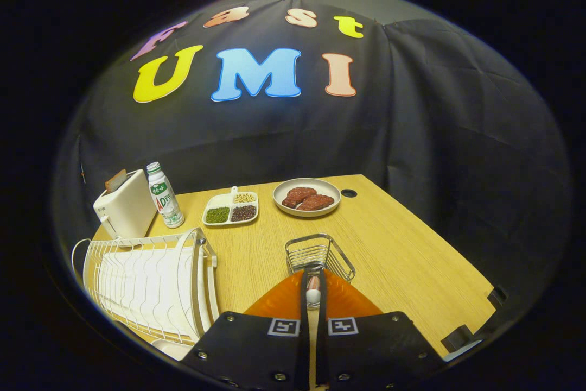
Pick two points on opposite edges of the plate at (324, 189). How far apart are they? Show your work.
Real size ≈ 18.9 cm
Edge pixels: (273, 197), (340, 197)
Size in the image = 340 − 273 = 67 px
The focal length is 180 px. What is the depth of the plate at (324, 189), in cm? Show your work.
Distance from the camera = focal length × real size / size in the image = 180 × 18.9 / 67 = 50.8 cm
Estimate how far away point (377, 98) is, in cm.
66.8
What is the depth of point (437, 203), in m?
0.68
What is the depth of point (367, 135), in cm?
75.9
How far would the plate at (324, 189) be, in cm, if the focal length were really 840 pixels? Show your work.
Distance from the camera = focal length × real size / size in the image = 840 × 18.9 / 67 = 237.0 cm
